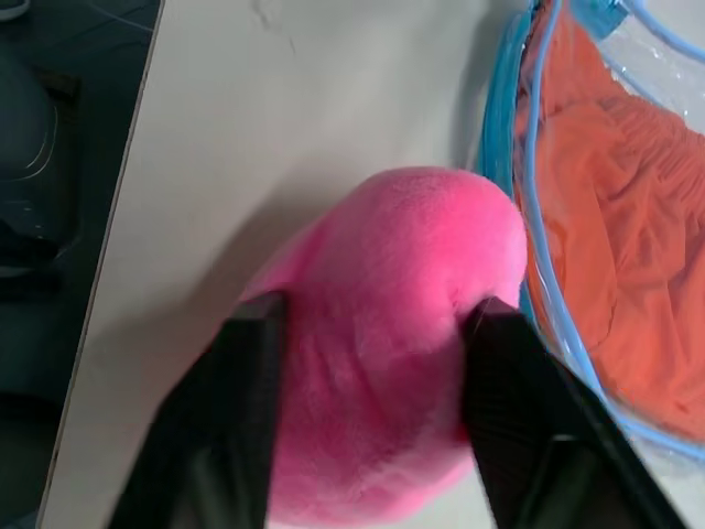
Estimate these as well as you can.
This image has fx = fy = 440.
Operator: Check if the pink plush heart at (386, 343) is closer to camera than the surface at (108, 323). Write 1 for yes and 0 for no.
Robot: 1
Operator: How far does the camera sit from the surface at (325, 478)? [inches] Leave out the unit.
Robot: 3
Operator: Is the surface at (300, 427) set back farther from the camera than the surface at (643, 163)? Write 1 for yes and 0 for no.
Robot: 0
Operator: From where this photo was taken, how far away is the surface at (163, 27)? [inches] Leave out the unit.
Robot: 6
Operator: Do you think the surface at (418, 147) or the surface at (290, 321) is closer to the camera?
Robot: surface at (290, 321)
